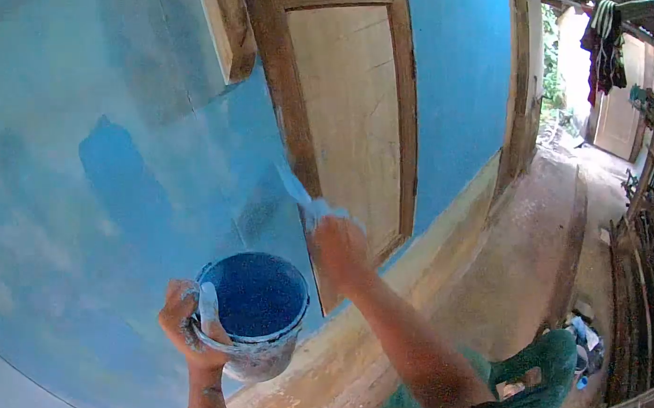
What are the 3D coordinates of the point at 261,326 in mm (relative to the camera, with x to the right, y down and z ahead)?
(-99, 188, 410)

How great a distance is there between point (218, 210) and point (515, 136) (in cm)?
253.2

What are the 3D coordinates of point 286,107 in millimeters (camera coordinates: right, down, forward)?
(-69, -176, 500)

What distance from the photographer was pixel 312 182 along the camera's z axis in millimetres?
598

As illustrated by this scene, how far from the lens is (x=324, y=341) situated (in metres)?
0.885

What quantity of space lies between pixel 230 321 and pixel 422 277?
3.717 feet

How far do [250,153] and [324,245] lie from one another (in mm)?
198

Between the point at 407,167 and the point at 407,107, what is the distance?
0.192 meters

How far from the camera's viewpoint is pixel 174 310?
0.286 meters

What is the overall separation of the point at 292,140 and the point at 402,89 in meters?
0.382

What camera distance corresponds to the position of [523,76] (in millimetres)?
1833

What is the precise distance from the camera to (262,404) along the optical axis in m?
0.778

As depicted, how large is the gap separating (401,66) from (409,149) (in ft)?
0.855

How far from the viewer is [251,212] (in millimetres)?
504

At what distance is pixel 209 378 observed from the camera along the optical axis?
0.279 meters

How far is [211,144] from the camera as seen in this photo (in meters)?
0.418

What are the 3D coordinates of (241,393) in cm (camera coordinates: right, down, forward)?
(-23.6, 54.0, 67.4)

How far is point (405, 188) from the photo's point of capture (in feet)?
2.972
